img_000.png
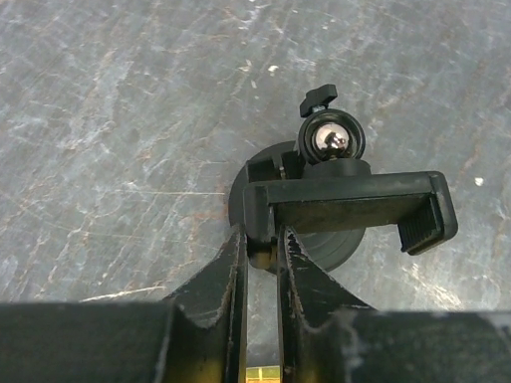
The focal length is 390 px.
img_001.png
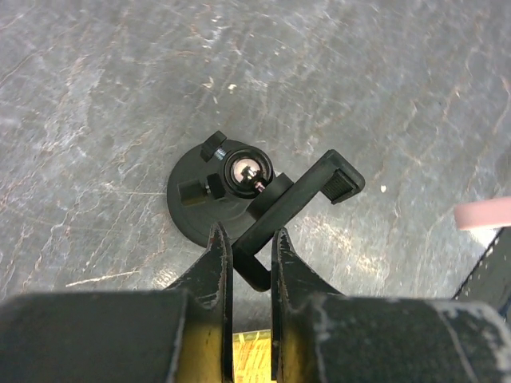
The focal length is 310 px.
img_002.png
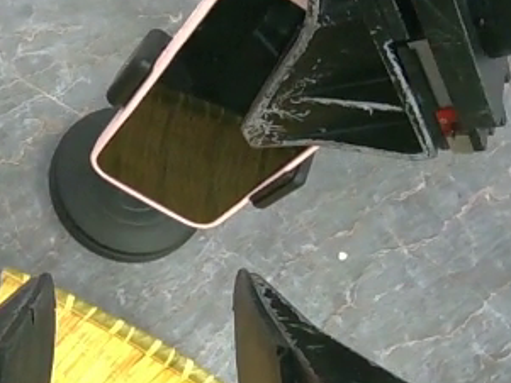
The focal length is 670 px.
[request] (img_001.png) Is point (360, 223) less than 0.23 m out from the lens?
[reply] no
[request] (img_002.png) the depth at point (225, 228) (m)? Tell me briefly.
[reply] About 0.485 m from the camera.
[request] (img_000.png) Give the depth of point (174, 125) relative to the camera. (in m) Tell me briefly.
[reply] That's 0.345 m.
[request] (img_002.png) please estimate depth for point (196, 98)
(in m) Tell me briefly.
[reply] Estimated at 0.277 m.
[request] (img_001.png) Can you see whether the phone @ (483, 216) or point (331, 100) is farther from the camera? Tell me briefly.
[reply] Point (331, 100) is farther.
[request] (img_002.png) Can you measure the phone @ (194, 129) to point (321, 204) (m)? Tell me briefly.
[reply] Looks like 0.250 m.
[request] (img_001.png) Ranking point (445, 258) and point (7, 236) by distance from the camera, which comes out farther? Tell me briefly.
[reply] The farther one is point (445, 258).
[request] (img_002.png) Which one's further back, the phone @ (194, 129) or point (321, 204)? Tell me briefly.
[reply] Point (321, 204), it's more distant.
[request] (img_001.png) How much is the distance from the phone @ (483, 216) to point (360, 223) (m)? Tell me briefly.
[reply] Roughly 0.217 m.
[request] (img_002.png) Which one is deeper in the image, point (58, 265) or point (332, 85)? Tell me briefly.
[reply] Point (58, 265), I'd say.
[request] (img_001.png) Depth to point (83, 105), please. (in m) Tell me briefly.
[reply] Approximately 0.306 m.
